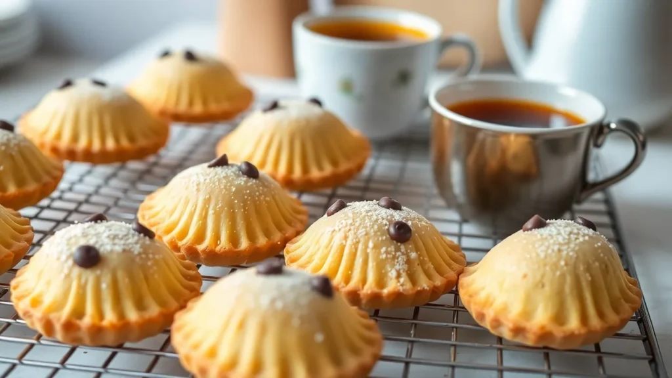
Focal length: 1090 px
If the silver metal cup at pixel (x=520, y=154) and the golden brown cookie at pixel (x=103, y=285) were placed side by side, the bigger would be the silver metal cup.
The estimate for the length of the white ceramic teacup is 103 mm.
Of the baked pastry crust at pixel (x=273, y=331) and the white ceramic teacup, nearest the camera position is the baked pastry crust.
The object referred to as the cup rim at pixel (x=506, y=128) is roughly 84 mm long.
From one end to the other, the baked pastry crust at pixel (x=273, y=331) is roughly 78 mm.
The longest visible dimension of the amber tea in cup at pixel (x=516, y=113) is 70 mm.
